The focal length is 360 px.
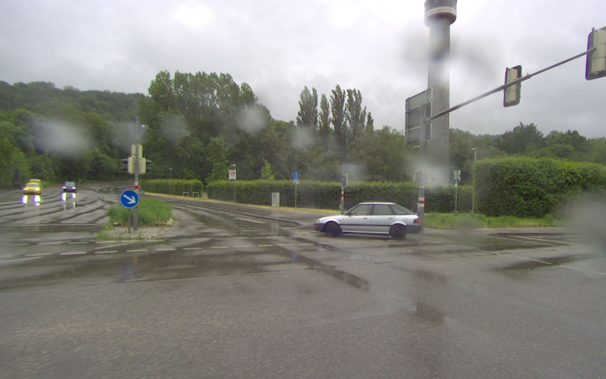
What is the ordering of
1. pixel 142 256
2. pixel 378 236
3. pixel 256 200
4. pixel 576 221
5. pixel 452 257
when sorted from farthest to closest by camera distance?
pixel 256 200, pixel 576 221, pixel 378 236, pixel 142 256, pixel 452 257

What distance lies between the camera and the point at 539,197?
2376cm

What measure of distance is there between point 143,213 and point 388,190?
21757 millimetres

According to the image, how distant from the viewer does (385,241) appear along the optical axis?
13453 mm

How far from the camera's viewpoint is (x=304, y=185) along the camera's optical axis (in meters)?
36.6

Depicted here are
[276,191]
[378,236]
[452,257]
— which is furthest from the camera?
[276,191]

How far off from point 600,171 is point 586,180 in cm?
142

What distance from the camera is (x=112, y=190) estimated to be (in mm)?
12372

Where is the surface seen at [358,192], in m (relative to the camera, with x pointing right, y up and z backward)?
(5.15, -0.32, -33.68)

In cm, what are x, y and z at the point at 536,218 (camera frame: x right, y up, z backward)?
(1305, -155, -1991)

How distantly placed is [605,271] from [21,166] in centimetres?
8889

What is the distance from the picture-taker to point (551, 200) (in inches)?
936

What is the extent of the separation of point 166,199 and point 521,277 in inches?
892

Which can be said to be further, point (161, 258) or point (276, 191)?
point (276, 191)

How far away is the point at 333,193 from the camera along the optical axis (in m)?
35.1

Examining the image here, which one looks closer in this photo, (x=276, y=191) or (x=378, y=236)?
(x=378, y=236)

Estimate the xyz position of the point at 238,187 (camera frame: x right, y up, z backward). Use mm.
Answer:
(-7868, 257, -44619)

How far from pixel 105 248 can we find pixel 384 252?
31.8ft

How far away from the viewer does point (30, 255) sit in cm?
819

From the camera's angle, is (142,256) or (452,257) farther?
(142,256)

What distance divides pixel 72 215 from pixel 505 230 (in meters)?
17.4

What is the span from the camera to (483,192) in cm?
2519

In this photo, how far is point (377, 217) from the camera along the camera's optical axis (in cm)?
1356
